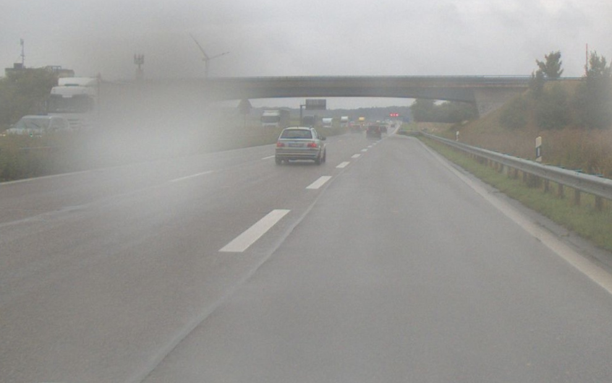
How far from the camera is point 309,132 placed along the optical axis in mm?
37029

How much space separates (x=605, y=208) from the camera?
17.1m

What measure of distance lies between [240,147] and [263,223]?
48579 mm

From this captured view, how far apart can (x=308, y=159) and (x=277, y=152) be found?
1.18 m

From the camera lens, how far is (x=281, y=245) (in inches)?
514

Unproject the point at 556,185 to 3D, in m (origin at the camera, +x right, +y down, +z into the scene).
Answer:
(5.94, -0.12, 23.29)

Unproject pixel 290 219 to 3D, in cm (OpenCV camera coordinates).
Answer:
(-23, 42, 1621)

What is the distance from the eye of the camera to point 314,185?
2603 cm

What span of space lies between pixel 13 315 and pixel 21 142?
22.7 m

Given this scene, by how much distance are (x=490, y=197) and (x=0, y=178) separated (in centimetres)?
1237

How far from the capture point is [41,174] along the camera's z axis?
2915 centimetres

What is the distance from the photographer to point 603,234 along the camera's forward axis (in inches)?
540

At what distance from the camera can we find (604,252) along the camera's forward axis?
40.9ft

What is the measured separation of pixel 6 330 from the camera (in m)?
7.53

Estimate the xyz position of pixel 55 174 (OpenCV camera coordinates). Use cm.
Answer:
(-722, -50, 2996)

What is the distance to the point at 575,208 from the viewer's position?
1790 centimetres

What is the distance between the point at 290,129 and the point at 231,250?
25164 millimetres
